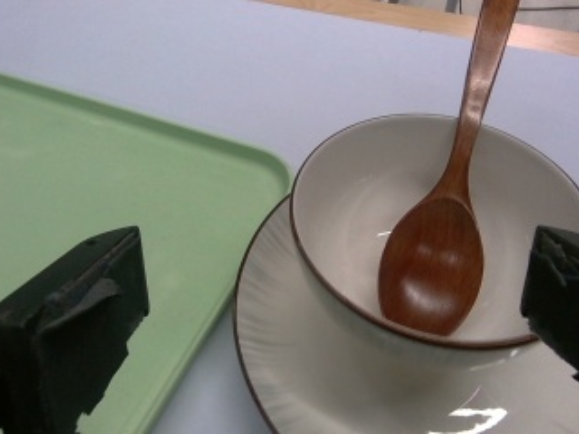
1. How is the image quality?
It is fairly clear but a little soft and grainy.
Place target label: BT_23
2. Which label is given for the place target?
BT_23
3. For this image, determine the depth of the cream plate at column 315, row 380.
Around 17.5 cm.
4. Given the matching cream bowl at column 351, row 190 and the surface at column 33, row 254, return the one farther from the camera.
Farther: the surface at column 33, row 254
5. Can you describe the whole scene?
A cream bowl with a brown rim sits on a similar plate, and a reddish-brown wooden spoon leans inside it. A light green tray lies to the left on a pale tabletop. Dark gripper fingers show at the left and right edges of the view.
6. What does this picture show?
A wooden spoon rests in a cream bowl on a matching plate, beside a green tray on a pale table.
